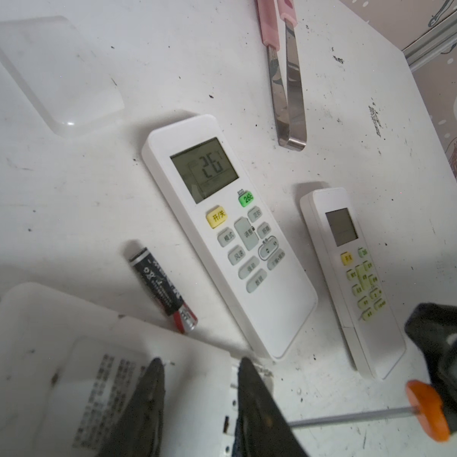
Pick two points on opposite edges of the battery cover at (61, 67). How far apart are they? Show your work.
True size ≈ 4.0 cm
Edge pixels: (25, 95), (91, 45)
Size in pixels = √((91 − 25)² + (95 − 45)²) = 83 px
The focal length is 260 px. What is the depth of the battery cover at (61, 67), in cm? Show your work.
Distance = focal length × true size / size in pixels = 260 × 4.0 / 83 = 12.5 cm
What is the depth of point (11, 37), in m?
0.113
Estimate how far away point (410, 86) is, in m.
0.510
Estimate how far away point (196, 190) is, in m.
0.136
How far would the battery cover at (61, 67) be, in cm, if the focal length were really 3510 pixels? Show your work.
Distance = focal length × true size / size in pixels = 3510 × 4.0 / 83 = 169.2 cm
